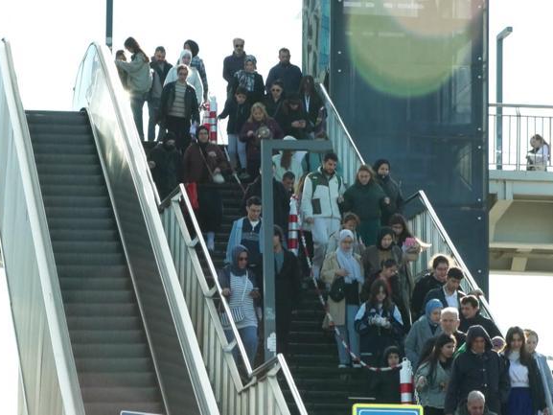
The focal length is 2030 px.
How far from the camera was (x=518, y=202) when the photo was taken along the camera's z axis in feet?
109

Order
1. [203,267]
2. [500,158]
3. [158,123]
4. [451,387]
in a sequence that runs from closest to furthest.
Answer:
1. [451,387]
2. [203,267]
3. [158,123]
4. [500,158]

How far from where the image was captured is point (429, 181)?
89.6 feet

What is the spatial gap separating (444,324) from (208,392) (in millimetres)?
2158

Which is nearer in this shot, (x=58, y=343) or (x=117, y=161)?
(x=58, y=343)

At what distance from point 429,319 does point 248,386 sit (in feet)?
6.61

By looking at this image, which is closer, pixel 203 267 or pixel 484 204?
pixel 203 267

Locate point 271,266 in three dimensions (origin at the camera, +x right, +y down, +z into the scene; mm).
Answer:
(-41, 507, 17297)

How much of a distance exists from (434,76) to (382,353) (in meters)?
9.29

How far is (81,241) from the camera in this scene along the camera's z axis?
71.3 ft

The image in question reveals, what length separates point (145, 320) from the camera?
1996cm

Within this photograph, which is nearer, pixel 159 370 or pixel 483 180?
pixel 159 370

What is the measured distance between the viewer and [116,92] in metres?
23.5

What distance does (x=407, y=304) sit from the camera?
19808mm

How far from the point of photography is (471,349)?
1662cm

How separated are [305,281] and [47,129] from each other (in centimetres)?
478

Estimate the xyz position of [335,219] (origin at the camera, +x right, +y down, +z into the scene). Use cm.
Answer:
(63, 13, 2148)

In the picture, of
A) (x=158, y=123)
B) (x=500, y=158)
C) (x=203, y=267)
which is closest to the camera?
(x=203, y=267)

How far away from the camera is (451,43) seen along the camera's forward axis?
90.6 feet

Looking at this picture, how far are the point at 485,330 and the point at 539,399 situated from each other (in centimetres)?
98

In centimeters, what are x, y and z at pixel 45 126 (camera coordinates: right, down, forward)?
(-282, -99, 2476)

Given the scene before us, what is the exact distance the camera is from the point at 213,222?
21565mm

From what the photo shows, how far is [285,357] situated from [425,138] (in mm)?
8366
